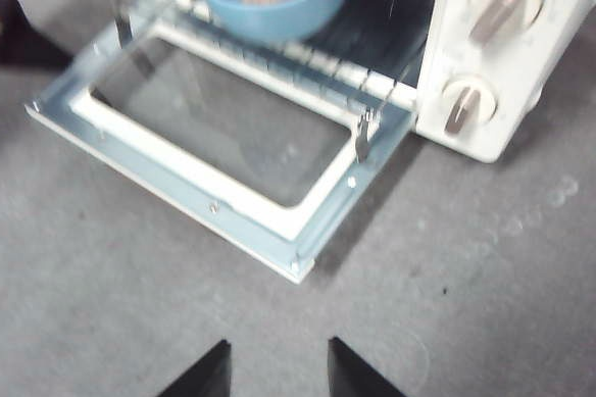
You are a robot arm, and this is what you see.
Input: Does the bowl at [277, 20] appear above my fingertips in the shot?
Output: yes
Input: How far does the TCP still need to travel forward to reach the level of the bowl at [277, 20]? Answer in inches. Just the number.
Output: 8.6
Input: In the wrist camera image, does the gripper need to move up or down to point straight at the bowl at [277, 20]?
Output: up
